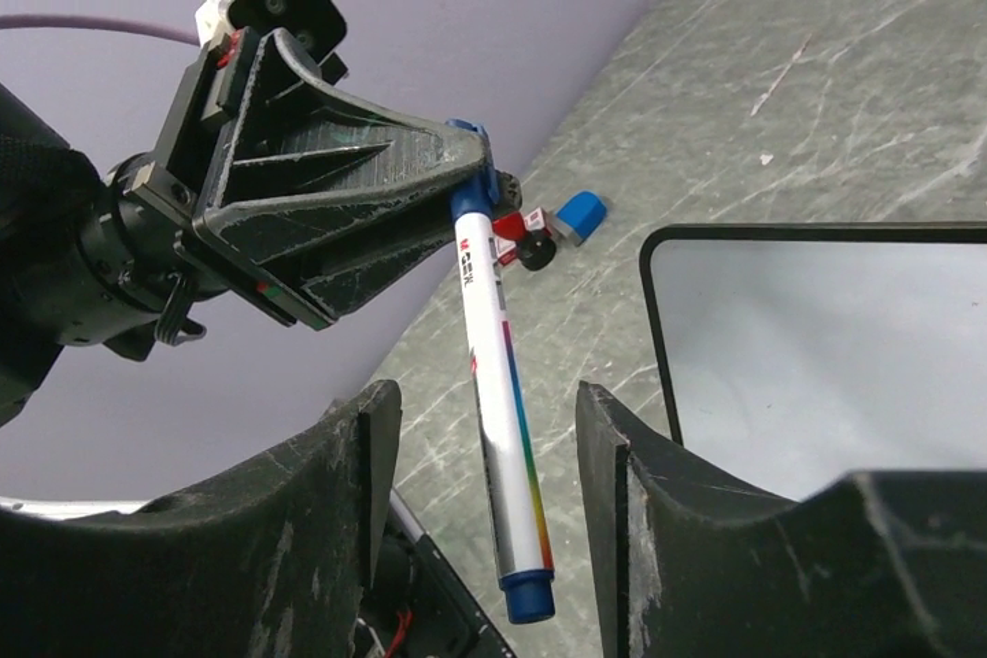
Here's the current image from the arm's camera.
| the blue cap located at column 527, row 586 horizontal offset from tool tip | 0.009m right |
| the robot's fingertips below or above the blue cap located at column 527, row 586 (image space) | above |
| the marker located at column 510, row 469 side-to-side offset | 0.006m right |
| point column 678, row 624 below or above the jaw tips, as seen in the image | below |
